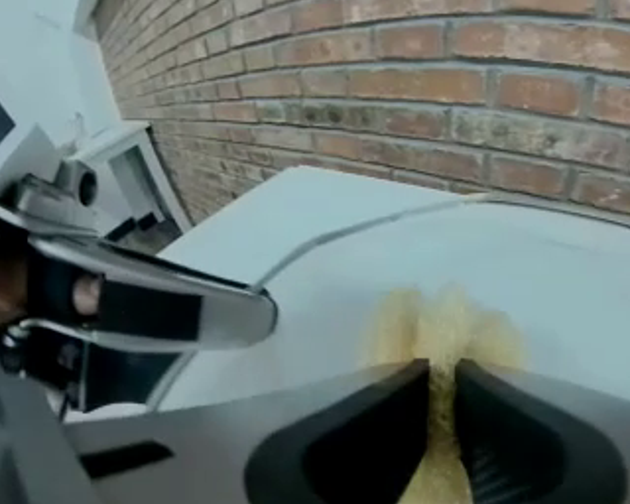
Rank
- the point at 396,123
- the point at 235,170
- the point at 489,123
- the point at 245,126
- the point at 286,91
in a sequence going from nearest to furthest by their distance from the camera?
1. the point at 489,123
2. the point at 396,123
3. the point at 286,91
4. the point at 245,126
5. the point at 235,170

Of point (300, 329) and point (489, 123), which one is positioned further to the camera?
point (489, 123)

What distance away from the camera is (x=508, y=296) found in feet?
0.619

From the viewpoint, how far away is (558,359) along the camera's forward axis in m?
0.141

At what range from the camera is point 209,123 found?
92.8 cm

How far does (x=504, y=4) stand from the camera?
21.8 cm

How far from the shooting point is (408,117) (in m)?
0.410

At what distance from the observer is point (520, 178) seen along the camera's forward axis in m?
0.328

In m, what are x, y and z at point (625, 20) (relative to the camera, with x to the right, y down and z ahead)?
(0.282, -0.236, 0.130)

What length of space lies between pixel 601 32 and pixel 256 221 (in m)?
0.453

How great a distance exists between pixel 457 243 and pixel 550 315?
0.108 m

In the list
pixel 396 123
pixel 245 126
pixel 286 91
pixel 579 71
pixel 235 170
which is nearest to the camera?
pixel 579 71

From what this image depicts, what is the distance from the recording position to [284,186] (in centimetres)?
43.4

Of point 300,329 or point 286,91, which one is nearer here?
point 300,329

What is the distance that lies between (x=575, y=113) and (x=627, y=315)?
0.815 feet

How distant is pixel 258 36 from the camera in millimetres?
550

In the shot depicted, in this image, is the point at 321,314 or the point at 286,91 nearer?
the point at 321,314

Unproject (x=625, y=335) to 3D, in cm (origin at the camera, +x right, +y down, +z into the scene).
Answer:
(19.7, 6.7, 12.5)

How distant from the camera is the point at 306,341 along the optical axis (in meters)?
0.231

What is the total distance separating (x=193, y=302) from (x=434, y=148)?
39.8cm

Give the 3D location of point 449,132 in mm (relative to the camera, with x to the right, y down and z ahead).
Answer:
(183, -172, 373)

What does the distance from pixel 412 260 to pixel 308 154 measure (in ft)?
1.527

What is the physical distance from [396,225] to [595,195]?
0.273 metres
